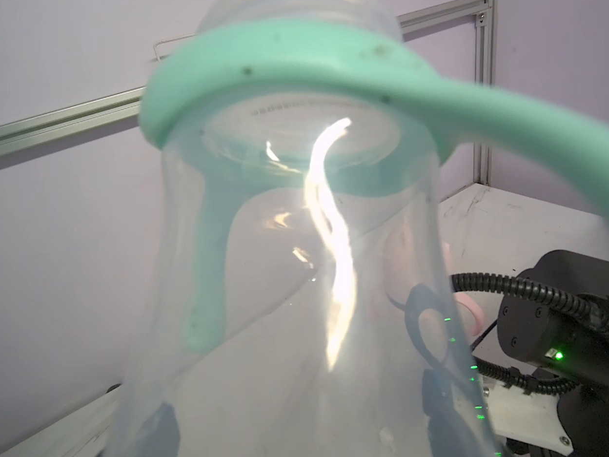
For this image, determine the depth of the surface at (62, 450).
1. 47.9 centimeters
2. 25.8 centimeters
1. 47.9 centimeters

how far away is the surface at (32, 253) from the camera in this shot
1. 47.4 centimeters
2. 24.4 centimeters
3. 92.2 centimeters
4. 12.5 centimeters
1. 47.4 centimeters

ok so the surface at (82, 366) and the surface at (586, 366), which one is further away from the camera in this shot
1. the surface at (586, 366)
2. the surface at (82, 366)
2. the surface at (82, 366)

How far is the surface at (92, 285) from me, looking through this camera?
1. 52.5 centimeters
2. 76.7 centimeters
1. 52.5 centimeters

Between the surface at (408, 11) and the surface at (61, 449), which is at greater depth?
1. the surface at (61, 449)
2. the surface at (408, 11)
2. the surface at (408, 11)

